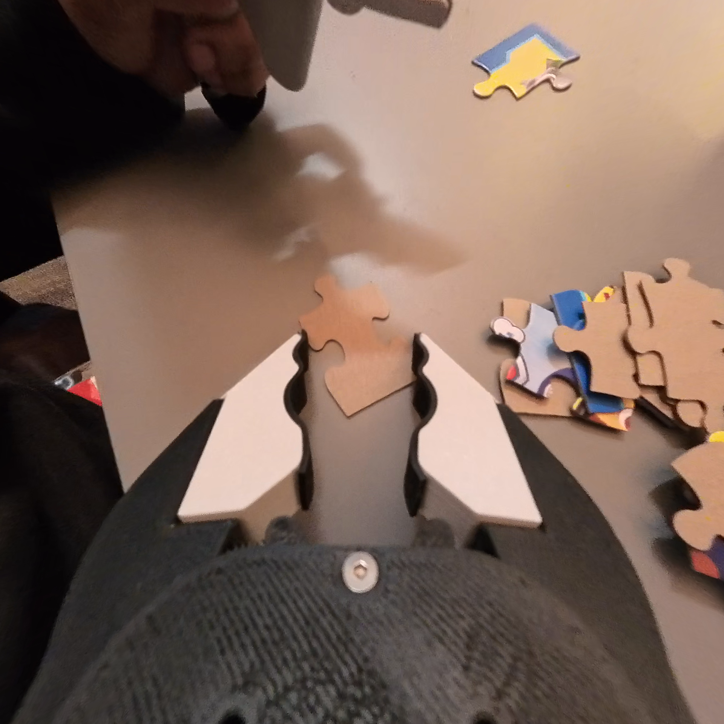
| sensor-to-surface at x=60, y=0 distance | 12.4 cm |
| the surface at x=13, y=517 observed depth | 14.9 cm |
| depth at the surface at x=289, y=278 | 16.7 cm |
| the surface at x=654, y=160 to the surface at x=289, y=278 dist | 22.4 cm |
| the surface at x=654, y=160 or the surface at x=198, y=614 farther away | The surface at x=654, y=160 |
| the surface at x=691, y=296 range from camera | 14.7 cm |
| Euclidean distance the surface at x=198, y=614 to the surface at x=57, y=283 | 129.4 cm |
